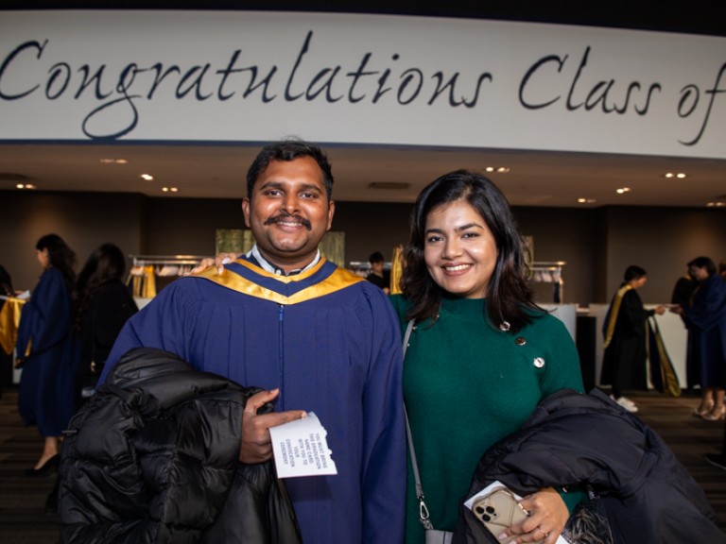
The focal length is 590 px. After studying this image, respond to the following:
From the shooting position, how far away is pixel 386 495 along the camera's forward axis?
162 cm

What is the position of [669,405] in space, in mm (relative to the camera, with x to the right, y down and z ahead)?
(3971, 1732, 7664)

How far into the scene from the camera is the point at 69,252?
4.62 m

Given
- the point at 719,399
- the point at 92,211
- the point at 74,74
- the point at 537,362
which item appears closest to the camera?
the point at 537,362

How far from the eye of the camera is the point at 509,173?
7.16m

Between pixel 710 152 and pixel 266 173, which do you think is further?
pixel 710 152

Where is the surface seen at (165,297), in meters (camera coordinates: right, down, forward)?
(-0.56, 0.07, 1.68)

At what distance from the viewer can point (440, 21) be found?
15.6 feet

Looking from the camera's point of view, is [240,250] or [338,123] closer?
[338,123]

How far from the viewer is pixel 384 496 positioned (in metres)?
1.62

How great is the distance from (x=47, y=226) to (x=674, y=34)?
939 centimetres

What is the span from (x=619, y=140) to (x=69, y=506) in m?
4.88

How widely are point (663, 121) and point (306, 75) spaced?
3.00 meters

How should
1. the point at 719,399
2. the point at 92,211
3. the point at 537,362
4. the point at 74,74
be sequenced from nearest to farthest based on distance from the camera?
the point at 537,362 < the point at 74,74 < the point at 719,399 < the point at 92,211

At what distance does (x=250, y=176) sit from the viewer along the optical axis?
178 centimetres

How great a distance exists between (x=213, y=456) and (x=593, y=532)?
0.89 m

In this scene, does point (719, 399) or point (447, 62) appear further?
point (719, 399)

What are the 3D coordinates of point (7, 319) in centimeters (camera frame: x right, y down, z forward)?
(-356, 48, 591)

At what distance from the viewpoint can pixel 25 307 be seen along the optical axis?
446cm

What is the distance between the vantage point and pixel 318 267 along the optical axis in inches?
69.6

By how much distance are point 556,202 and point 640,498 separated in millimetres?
9525

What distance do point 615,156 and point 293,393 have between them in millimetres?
4297

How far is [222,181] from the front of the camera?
27.4 ft
